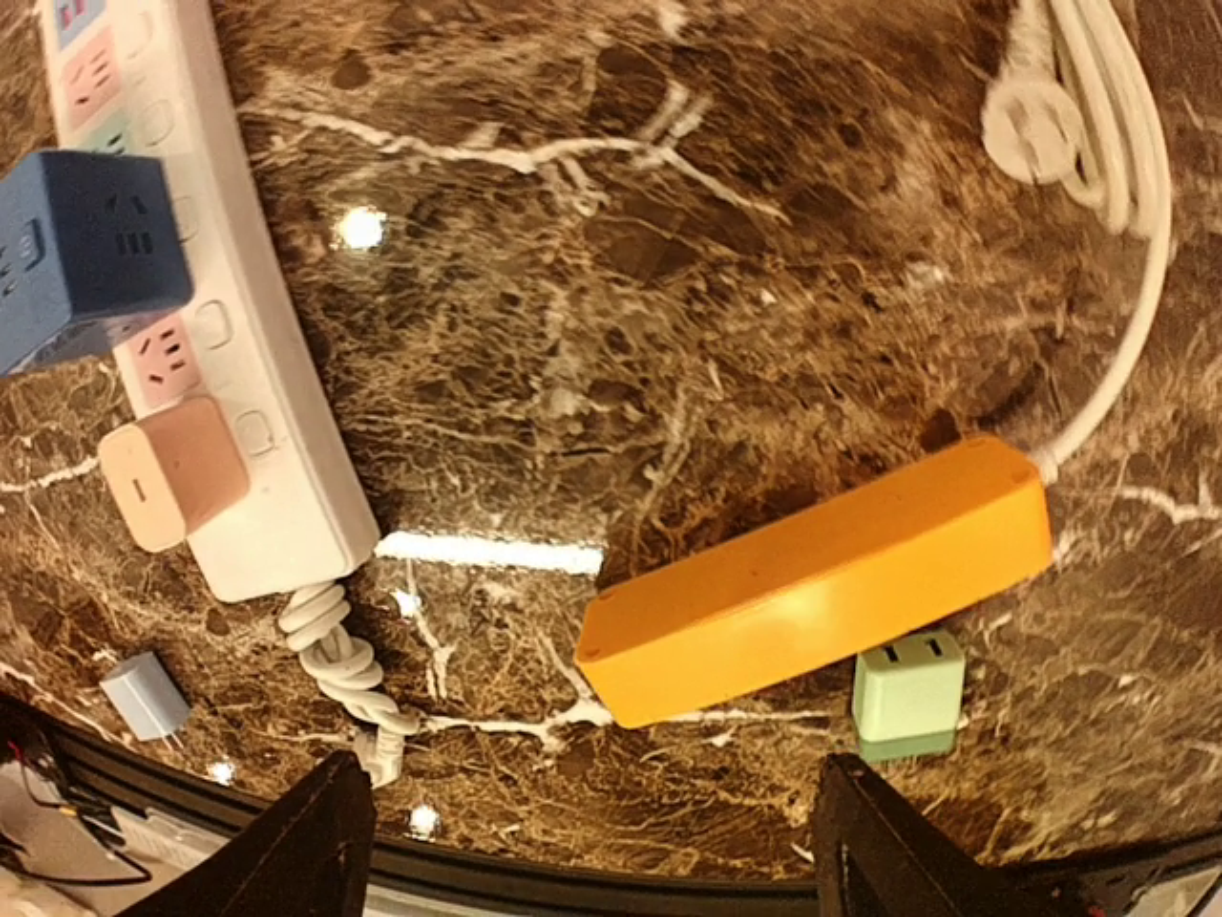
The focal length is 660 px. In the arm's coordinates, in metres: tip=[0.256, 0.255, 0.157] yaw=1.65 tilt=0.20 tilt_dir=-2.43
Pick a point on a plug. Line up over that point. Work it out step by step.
Plug: pixel (172, 467)
Going straight down, the gripper lands at: (644, 492)
Gap right in the picture ≈ -0.146 m
Gap up in the picture ≈ 0.025 m
Picture right, in the arm's axes = (cos(yaw), sin(yaw)) = (cos(1.65), sin(1.65)) = (-0.079, 0.997)
Picture up, in the arm's axes = (-sin(yaw), cos(yaw)) = (-0.997, -0.079)
Move = gap right * picture right + gap up * picture up = -0.146 * (-0.079, 0.997) + 0.025 * (-0.997, -0.079) = (-0.013, -0.148) m
Target = tip + move = (0.256, 0.255) + (-0.013, -0.148) = (0.243, 0.107) m
Distance to move = sqrt((-0.013)^2 + (-0.148)^2) = 0.149 m
Lined up already (within 0.02 m)? 0.149 >= 0.02, so no
